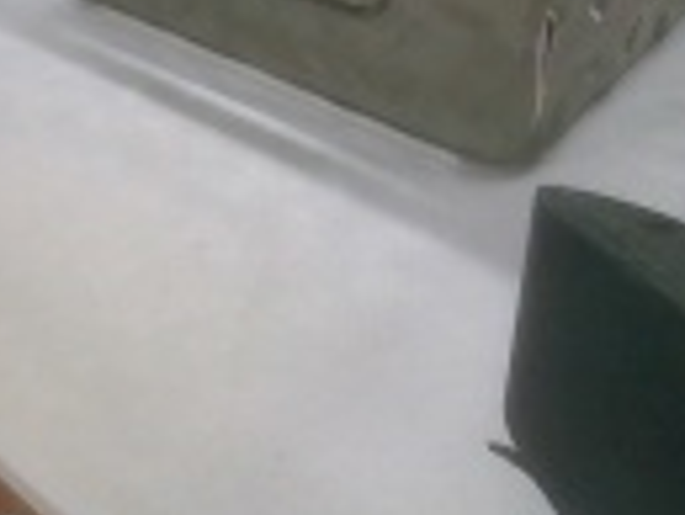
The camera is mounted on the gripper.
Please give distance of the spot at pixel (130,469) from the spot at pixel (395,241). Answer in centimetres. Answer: It's about 7.9 cm.
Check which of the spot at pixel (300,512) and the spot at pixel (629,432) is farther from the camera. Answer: The spot at pixel (300,512) lies farther out.
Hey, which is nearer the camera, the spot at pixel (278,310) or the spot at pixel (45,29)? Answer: The spot at pixel (278,310).
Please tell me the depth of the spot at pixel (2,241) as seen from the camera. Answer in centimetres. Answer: Maybe 26.1 cm.
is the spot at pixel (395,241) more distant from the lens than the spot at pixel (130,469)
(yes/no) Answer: Yes
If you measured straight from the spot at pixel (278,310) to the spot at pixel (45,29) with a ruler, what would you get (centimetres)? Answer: About 13.2 cm apart.
